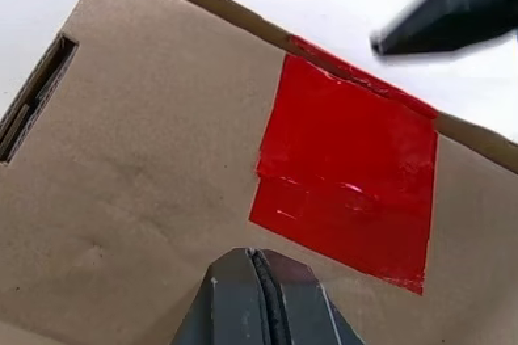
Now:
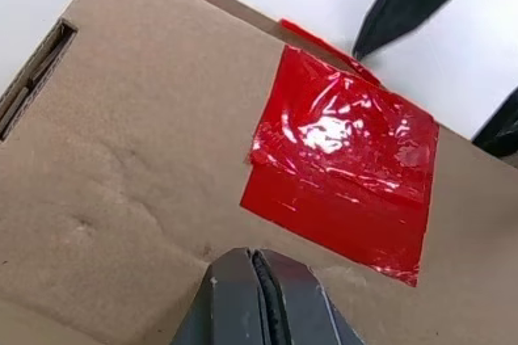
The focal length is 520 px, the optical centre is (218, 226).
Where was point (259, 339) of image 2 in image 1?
on the gripper
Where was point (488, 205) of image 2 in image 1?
[482, 202]
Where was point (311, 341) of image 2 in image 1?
on the gripper
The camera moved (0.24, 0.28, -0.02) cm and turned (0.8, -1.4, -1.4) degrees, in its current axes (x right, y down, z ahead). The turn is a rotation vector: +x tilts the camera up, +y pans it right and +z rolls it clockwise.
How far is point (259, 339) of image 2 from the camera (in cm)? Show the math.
In image 1: it moves with the camera, so can't triangulate
Estimated depth: about 6.5 cm
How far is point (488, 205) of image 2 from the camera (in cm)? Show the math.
In image 1: (482, 202)
Lens distortion: small
Corrected for the turn = (482, 202) rotated by (-0.8, 1.4, 1.4) degrees = (498, 216)
Shift in y = 216 - 205 = 11 px
Pixels from centre = 216 - 226 = -10 px
Depth = (focal length * move down - pixels from centre * move ahead) / shift = (520 * 0.28 - (-10) * (-0.02)) / 11 = (145.6 - 0.2) / 11 = 145.4 / 11 = 13.2 cm
